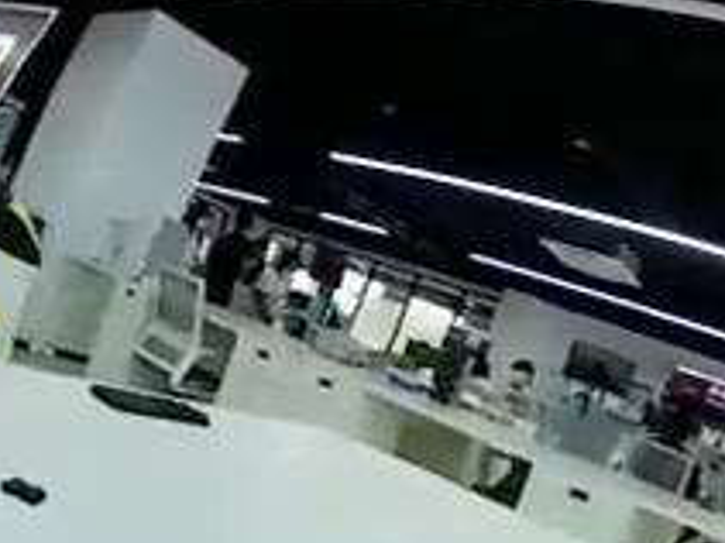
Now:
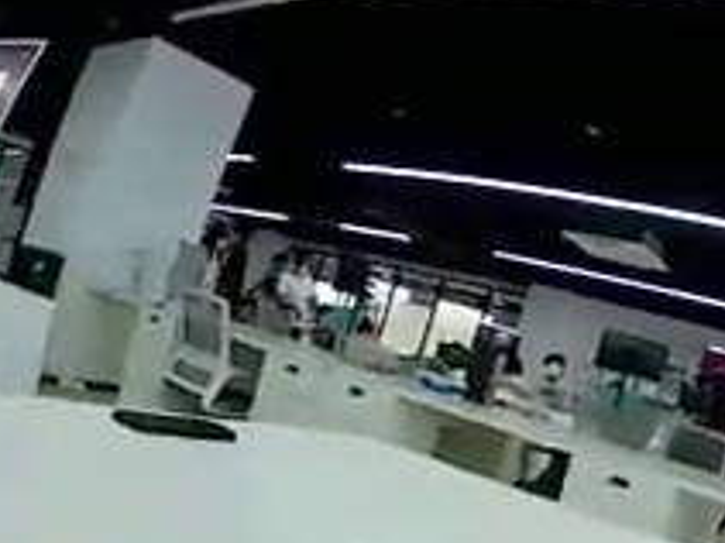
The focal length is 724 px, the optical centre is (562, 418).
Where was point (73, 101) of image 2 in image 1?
[69, 66]
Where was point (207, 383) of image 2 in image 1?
[177, 361]
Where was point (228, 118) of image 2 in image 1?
[221, 97]
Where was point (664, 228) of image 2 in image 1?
[642, 245]
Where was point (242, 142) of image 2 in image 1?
[232, 122]
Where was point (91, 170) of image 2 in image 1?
[80, 137]
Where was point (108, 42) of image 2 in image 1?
[109, 11]
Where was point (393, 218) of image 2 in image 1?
[373, 211]
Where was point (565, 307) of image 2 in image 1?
[537, 315]
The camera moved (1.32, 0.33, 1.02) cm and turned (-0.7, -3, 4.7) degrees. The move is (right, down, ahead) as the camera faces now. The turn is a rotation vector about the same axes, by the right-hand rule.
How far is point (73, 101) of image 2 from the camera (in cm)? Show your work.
Same point in image 1: (69, 66)
Lens distortion: too large to triangulate
Estimated depth ≈ 380.3 cm
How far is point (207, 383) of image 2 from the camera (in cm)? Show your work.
Same point in image 1: (177, 361)
Lens distortion: too large to triangulate
Estimated depth ≈ 325.1 cm
